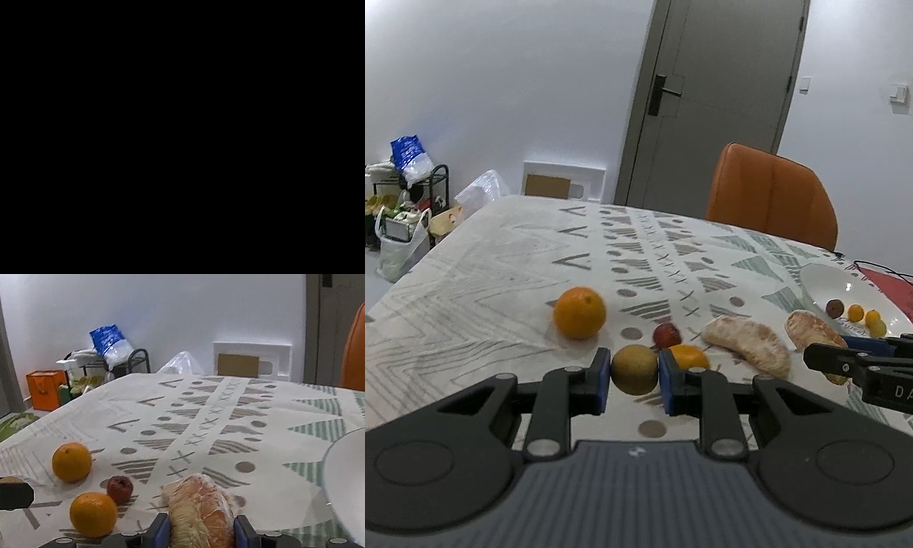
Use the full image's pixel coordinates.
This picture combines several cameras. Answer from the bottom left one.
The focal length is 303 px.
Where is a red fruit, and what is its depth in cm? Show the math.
Pixel: (119, 489)
Endpoints: (110, 478), (130, 499)
Apparent size = sqrt((130 - 110)**2 + (499 - 478)**2) = 29 px
Actual size ~ 2.5 cm
Depth = focal length * actual size / apparent size = 303 * 2.5 / 29 = 26.1 cm
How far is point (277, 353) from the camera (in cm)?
159.8
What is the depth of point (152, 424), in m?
0.388
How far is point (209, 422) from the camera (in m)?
0.379
